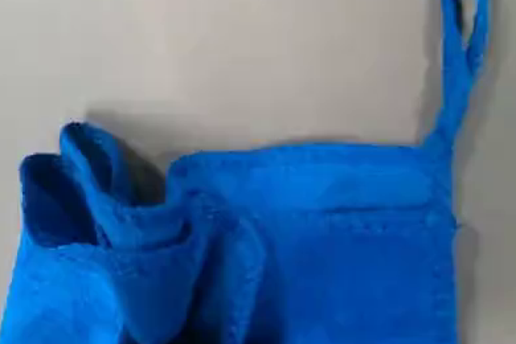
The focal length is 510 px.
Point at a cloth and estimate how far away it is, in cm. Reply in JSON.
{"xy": [299, 258], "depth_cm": 14.4}
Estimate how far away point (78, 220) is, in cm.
16.1
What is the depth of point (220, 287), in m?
0.15
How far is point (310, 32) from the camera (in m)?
0.14
